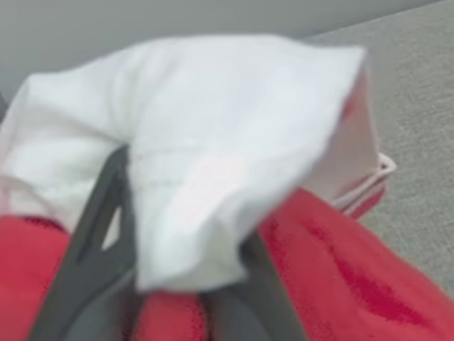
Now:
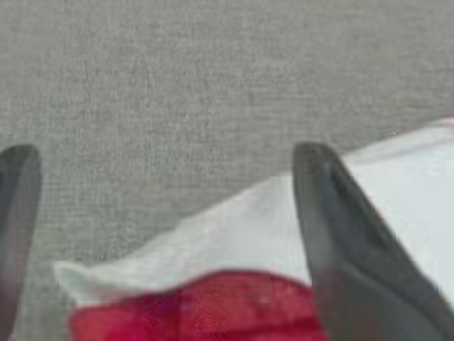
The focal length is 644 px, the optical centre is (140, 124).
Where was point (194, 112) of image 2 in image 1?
[447, 262]
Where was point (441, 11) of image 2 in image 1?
out of view
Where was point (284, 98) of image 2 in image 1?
out of view
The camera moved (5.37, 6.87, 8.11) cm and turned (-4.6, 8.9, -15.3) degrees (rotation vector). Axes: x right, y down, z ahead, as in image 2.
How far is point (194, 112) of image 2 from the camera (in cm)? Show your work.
Match in image 1: (447, 262)
Lens distortion: small
Corrected for the turn = (447, 262) rotated by (4.6, -8.9, 15.3) degrees = (292, 261)
Shift in y = 261 − 112 = 149 px
Pixels from centre = 261 − 124 = 137 px
Depth = (focal length × move down − pixels from centre × move ahead) / shift = (644 × 6.87 − 137 × 8.11) / 149 = (4424.28 − 1111.07) / 149 = 3313.21 / 149 = 22.2 cm
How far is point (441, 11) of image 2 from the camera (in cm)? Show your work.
Match in image 1: out of view, so can't triangulate
Depth by eye ≈ 25.7 cm
